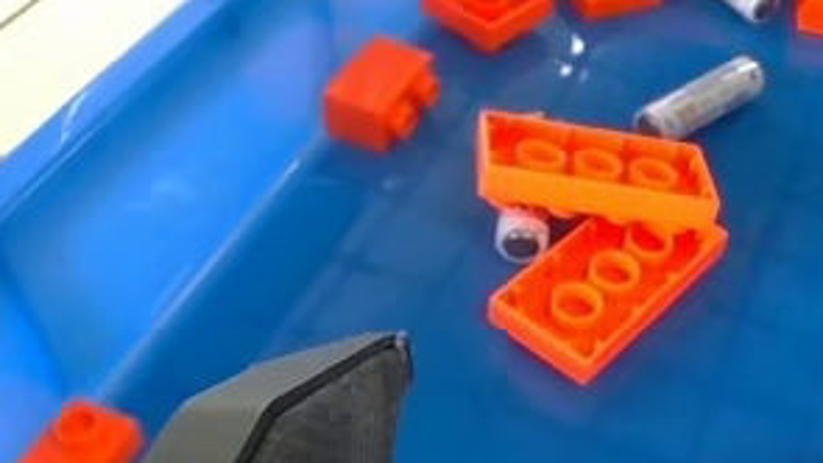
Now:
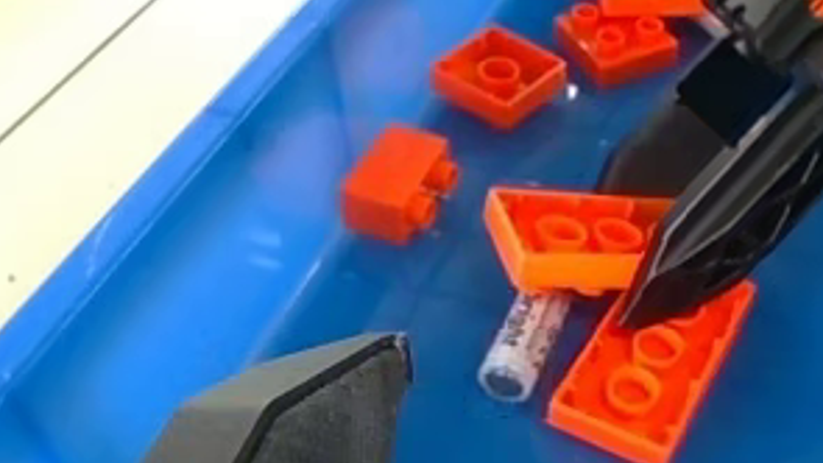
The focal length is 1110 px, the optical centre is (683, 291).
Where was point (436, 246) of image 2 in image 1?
[414, 156]
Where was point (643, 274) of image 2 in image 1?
moved
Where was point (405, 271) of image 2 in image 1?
[381, 176]
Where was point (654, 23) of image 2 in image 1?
out of view
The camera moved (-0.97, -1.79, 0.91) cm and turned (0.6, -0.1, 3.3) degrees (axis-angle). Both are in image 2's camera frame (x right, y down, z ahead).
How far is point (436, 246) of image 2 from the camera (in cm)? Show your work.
Match in image 1: (414, 156)
Lens distortion: small
With the camera's turn undone = (414, 156) rotated by (-0.6, 0.1, -3.3) degrees = (409, 183)
Disparity in y = 183 - 246 = -63 px
Pixels from centre = 183 - 291 = -108 px
Depth = (focal length · move down - pixels from centre · move ahead) / disparity = (1110 · (-1.79) - (-108) · 0.91) / (-63) = (-1986.9 - (-98.28)) / (-63) = -1888.62 / (-63) = 30.0 cm
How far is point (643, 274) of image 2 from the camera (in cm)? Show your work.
Match in image 1: it moved, so can't triangulate
Depth ≈ 25.9 cm
